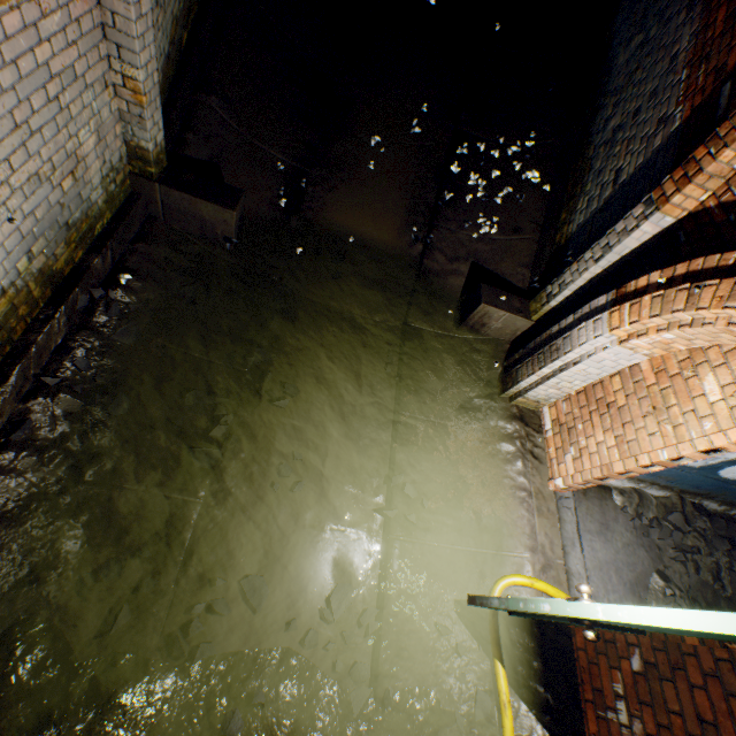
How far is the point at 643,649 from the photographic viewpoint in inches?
104

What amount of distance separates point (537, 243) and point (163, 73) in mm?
4506

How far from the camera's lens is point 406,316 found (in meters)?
4.79

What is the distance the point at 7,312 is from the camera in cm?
238

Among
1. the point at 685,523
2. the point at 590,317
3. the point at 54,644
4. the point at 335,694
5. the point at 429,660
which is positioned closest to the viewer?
the point at 54,644

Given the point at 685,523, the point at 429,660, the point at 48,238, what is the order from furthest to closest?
the point at 685,523 → the point at 429,660 → the point at 48,238

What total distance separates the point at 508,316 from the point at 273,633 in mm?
3856

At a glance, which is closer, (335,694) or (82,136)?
(82,136)

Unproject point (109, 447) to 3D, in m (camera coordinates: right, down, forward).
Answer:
(-2.01, 0.62, 2.86)

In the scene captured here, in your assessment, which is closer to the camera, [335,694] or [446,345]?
[335,694]

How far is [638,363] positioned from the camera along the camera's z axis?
10.8 ft

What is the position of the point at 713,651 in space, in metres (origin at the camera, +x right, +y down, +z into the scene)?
(2.14, 1.75, 2.28)

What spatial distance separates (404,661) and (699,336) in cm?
334

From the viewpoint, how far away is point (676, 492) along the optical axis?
4.26 metres

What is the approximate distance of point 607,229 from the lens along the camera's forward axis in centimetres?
388

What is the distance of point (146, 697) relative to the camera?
2.24m

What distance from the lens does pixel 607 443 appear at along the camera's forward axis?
3355 millimetres

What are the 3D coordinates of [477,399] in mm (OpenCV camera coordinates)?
(1286, 370, 4309)

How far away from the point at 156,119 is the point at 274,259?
1.62 metres

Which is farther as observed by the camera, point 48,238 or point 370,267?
point 370,267

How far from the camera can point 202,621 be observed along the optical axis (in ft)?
9.02

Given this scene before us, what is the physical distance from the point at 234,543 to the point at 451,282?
3844 millimetres

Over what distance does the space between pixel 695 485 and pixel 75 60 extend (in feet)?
21.7
